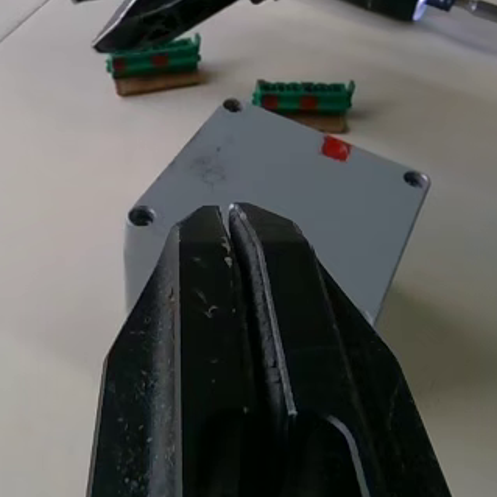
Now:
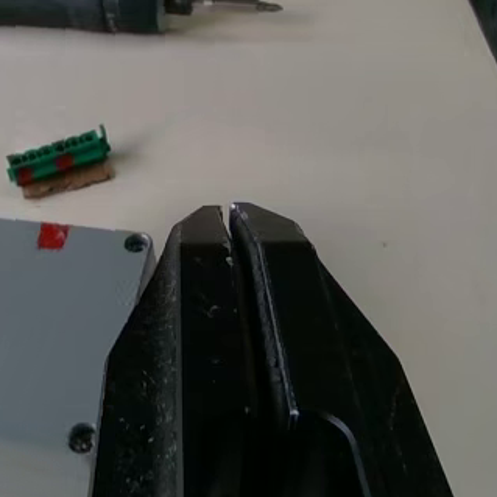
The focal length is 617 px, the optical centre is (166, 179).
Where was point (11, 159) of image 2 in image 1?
[261, 84]
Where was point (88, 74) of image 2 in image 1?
[335, 36]
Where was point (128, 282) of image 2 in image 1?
[405, 208]
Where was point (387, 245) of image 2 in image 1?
out of view
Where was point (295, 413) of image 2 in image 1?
on the gripper
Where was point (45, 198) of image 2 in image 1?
hidden
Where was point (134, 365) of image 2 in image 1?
on the gripper
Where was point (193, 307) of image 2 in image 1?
on the gripper
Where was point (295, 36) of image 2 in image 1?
out of view
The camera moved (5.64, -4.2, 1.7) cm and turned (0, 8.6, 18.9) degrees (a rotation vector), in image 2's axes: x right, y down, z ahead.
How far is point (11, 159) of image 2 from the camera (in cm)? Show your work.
Match in image 1: (261, 84)
Lens distortion: small
Without the rotation = (261, 84) rotated by (0, -8.6, -18.9) degrees = (134, 74)
Parallax in x = 134 - 11 = 123 px
Pixels from centre = 134 - 166 = -32 px
Depth = (focal length · move right - pixels from centre · move ahead) / parallax = (617 · 5.64 - (-32) · 1.7) / 123 = (3479.88 - (-54.4)) / 123 = 3534.28 / 123 = 28.7 cm
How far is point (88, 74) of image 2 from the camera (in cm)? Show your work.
Match in image 1: (335, 36)
Lens distortion: small
Without the rotation = (335, 36) rotated by (0, -8.6, -18.9) degrees = (187, 8)
Parallax in x = 187 - 88 = 99 px
Pixels from centre = 187 - 166 = 21 px
Depth = (focal length · move right - pixels from centre · move ahead) / parallax = (617 · 5.64 - 21 · 1.7) / 99 = (3479.88 - 35.7) / 99 = 3444.18 / 99 = 34.8 cm
